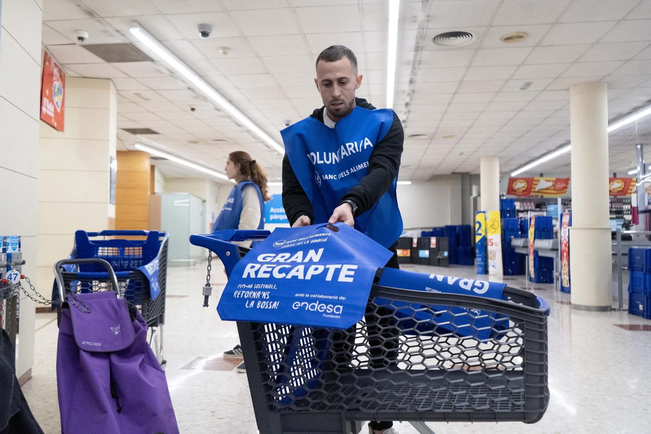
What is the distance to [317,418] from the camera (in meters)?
0.96

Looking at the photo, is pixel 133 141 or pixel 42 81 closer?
pixel 42 81

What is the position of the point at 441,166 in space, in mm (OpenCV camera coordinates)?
(3821, -1667, 16500)

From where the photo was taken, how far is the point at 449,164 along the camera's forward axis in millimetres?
16234

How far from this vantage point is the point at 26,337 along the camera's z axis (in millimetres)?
3070

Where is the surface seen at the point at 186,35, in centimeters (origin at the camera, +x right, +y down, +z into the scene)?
(-158, -205, 569)

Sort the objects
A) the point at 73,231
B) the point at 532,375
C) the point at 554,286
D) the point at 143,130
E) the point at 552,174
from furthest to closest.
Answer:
the point at 552,174 > the point at 143,130 > the point at 554,286 > the point at 73,231 > the point at 532,375

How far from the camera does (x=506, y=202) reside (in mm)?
12812

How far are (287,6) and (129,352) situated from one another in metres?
4.08

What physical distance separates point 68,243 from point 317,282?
6951 mm

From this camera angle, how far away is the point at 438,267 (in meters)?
14.5

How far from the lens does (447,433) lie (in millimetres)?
2146

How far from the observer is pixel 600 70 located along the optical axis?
21.8ft

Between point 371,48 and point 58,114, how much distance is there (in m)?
3.94

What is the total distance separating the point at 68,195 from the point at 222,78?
2.70 metres

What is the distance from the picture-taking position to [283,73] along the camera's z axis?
6.95 metres

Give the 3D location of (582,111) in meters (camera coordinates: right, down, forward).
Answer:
(3.61, -1.48, 7.05)

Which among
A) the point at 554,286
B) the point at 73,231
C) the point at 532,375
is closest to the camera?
the point at 532,375

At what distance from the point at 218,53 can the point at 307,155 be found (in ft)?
17.5

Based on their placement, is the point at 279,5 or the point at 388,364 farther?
the point at 279,5

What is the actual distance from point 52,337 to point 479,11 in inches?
198

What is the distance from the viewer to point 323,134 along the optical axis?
135 centimetres

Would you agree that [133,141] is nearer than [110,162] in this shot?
No
